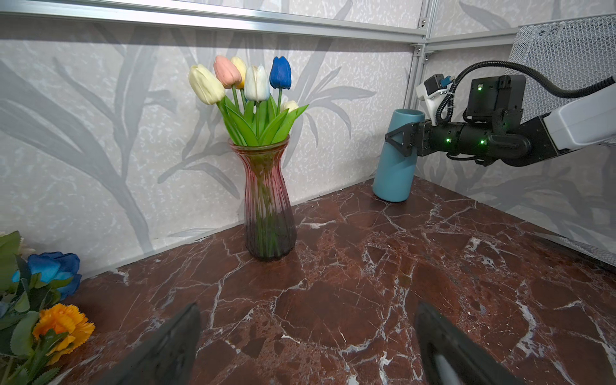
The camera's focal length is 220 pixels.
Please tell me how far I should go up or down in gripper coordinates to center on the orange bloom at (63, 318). Down: 6.9 in.
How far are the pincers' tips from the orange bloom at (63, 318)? About 14.9 in.
